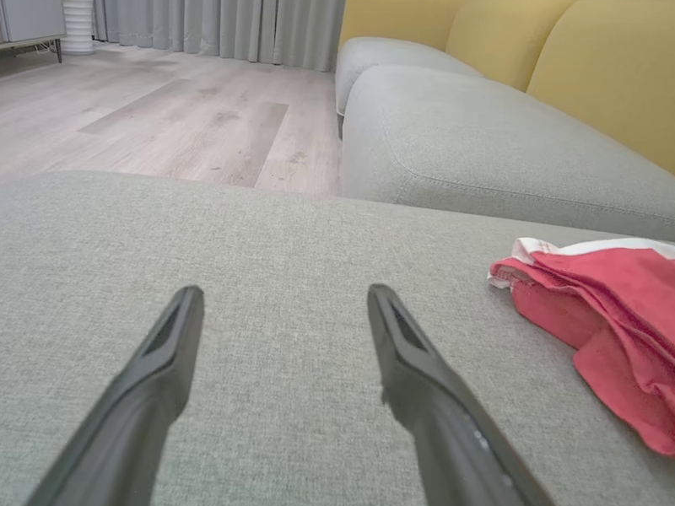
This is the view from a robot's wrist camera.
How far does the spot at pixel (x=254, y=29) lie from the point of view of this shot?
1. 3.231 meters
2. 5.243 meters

1. 3.231 meters

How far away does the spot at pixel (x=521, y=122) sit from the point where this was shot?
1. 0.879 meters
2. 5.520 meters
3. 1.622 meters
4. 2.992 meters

1. 0.879 meters

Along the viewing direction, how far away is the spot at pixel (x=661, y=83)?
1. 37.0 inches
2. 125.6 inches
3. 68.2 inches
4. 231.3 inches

1. 37.0 inches

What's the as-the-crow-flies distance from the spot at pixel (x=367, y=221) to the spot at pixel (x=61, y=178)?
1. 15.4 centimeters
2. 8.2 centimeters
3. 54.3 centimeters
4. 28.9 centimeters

4. 28.9 centimeters

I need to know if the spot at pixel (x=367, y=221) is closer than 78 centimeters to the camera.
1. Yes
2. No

1. Yes

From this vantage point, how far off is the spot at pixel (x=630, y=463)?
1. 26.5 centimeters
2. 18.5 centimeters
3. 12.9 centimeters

2. 18.5 centimeters

